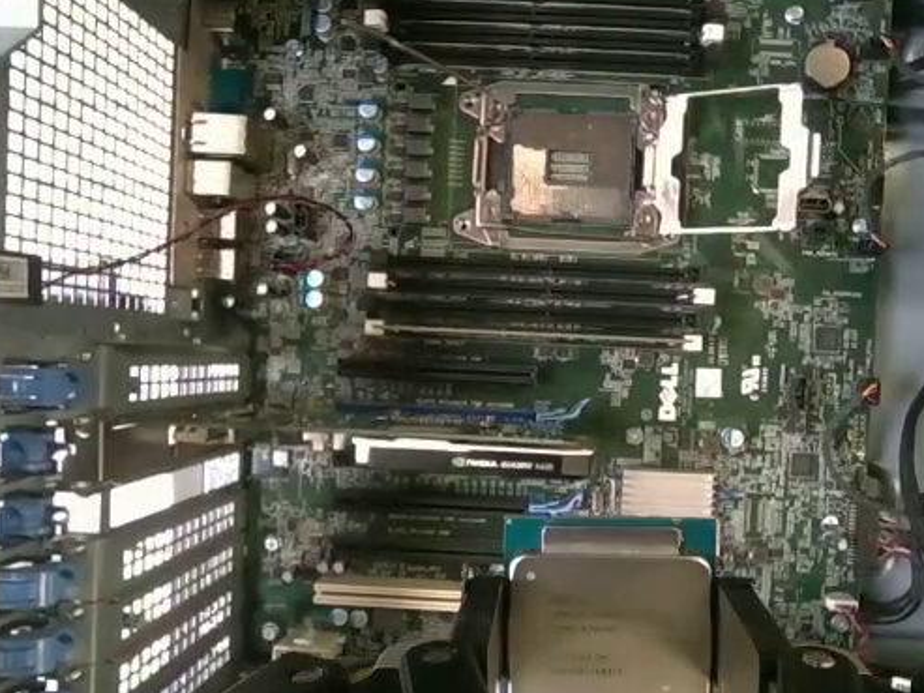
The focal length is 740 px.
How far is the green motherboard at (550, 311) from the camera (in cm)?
34.1
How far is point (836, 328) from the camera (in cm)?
34.0
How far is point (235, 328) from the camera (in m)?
0.335
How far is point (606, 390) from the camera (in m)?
0.341
